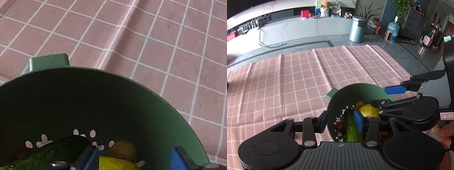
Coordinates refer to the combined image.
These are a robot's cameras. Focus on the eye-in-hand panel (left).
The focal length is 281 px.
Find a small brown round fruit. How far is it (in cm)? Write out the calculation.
Location: (124, 149)
Edge pixels: (111, 146), (137, 153)
Size in the image = sqrt((137 - 111)^2 + (153 - 146)^2) = 27 px
True size ≈ 2.3 cm
Depth = focal length * true size / size in the image = 281 * 2.3 / 27 = 23.9 cm
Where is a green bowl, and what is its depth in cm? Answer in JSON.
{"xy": [50, 96], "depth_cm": 22.9}
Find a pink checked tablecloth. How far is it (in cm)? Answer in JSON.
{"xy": [140, 13], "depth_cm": 39.2}
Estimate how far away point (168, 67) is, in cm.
34.7
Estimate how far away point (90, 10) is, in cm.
37.8
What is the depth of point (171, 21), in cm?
39.6
